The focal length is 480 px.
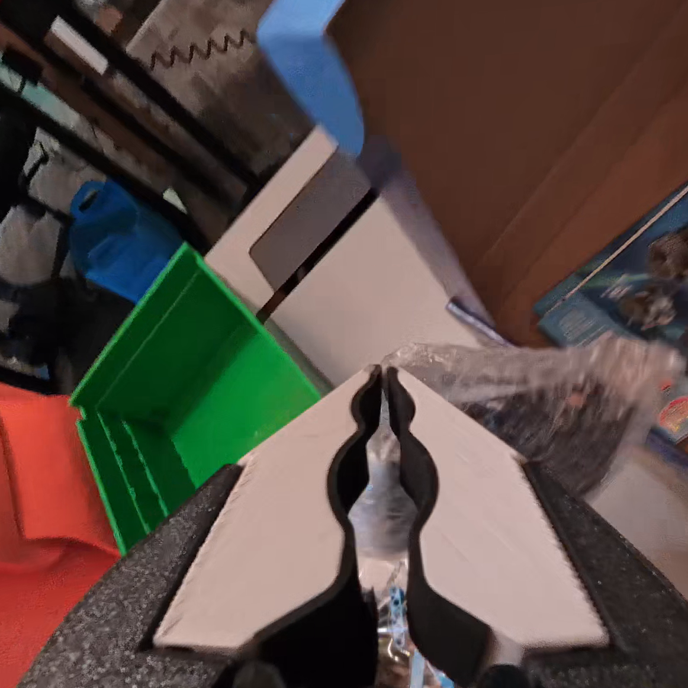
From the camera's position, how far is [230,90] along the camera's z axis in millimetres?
2449

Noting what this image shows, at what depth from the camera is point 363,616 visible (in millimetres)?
324

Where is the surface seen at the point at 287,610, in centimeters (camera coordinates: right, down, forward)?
(-0.8, 3.8, 6.3)

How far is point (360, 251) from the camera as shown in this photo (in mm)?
515

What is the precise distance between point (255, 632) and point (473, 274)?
315 millimetres

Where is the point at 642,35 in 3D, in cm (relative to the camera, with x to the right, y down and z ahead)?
(19.4, -19.5, 32.4)

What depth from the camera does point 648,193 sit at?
35.4 centimetres

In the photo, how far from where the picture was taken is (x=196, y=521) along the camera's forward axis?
0.081 m

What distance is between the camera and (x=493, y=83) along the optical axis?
26.5 centimetres

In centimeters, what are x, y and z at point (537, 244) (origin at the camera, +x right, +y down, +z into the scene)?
(15.3, -7.5, 37.6)

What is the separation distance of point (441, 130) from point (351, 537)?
0.233 m

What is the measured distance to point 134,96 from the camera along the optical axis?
299.7 cm

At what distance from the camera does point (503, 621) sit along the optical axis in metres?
0.059

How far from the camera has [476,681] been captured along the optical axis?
62 millimetres
